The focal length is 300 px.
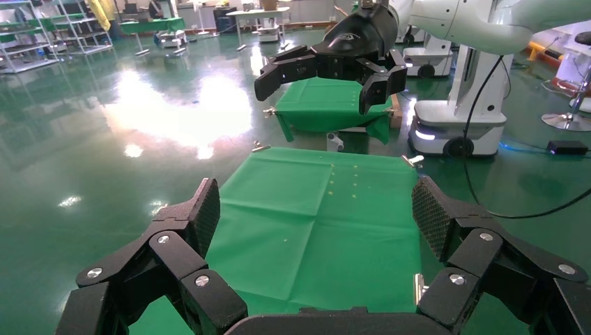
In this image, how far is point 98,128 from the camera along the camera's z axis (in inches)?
113.49

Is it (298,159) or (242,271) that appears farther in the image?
(298,159)

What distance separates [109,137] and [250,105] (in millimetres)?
1384

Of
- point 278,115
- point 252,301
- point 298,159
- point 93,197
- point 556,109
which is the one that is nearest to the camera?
point 252,301

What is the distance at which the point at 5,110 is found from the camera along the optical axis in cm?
328.2

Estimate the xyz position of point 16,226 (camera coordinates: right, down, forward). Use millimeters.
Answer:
(-1656, 327, 1779)

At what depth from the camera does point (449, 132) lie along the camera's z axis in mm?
2017

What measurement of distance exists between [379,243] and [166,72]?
4.416 m

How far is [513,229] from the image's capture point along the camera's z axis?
1.533m

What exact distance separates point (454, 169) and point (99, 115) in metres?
3.338

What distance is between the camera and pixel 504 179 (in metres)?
1.894

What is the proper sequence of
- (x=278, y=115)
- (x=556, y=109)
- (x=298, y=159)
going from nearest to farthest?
(x=298, y=159), (x=278, y=115), (x=556, y=109)

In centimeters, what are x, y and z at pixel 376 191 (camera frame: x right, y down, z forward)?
(23.9, 6.0, 90.1)

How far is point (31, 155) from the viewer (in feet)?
8.176

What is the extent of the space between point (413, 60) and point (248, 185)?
10.476 ft

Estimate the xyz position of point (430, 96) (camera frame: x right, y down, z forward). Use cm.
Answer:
(138.5, -77.0, 311.8)

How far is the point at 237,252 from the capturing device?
2.365 ft

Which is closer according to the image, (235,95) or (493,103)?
(493,103)

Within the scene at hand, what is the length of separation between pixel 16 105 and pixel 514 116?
515.0 cm

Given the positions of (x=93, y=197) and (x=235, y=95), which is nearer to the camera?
(x=93, y=197)

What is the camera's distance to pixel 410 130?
234.4cm

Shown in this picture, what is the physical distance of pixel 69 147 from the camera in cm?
258.6

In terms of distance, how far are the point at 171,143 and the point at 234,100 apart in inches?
41.06
